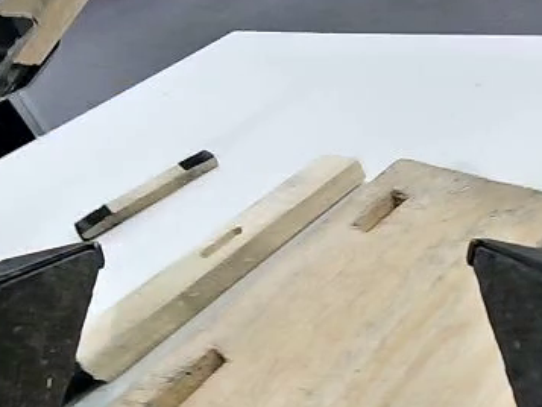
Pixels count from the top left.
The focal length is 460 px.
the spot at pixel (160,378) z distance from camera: 22.0 cm
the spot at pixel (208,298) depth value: 28.0 cm
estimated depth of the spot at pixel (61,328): 8.1 cm
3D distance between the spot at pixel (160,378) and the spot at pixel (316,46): 48.8 cm
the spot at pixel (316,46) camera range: 59.9 cm
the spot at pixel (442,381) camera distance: 16.4 cm
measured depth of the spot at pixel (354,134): 38.8 cm
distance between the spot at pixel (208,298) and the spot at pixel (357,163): 13.4 cm
